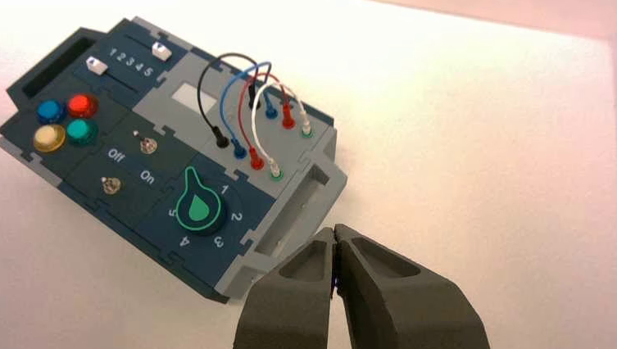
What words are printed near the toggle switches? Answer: The words "Off" and "On" are printed there in white.
depth check: the green teardrop knob located at (198, 209) vs the surface at (89, 56), which is farther Answer: the surface at (89, 56)
Distance between the surface at (218, 124) and the surface at (474, 33) please
Measure in cm. Answer: ~41.5 centimetres
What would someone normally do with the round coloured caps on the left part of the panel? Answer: Press them as push buttons.
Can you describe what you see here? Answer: A dark blue and grey control panel sits at an angle on a plain, pale surface. It has coloured push buttons, sliders, toggle switches, a rotary dial and several wires plugged into sockets. The dark jaws of a gripper reach in from the bottom edge.
How far back from the lens is the surface at (218, 124), in cm? Answer: ~37.8 centimetres
